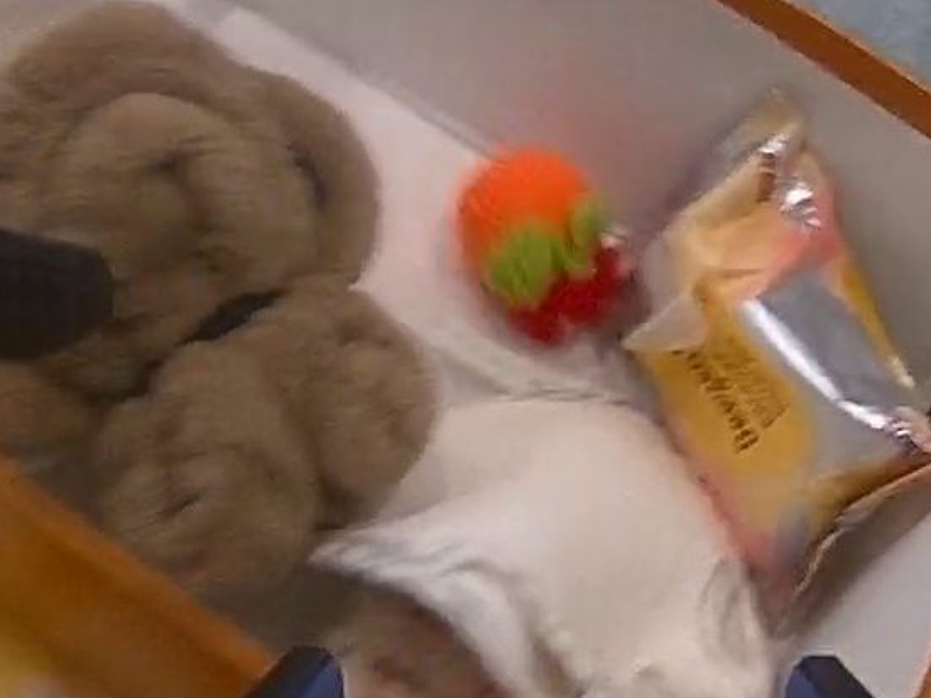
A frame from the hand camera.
### To shift the view from the packet @ (783, 359) toward the ball @ (536, 240), should the camera pan right or left?
left

### Imagine arms parked at each side of the frame. Which arm, right or left, would need to stretch more to reach the packet @ (783, 359)?
left

### If you pan a magnifier downward starting at the photo's top edge, which of the packet @ (783, 359) or the ball @ (536, 240) does it pass over first?
the ball

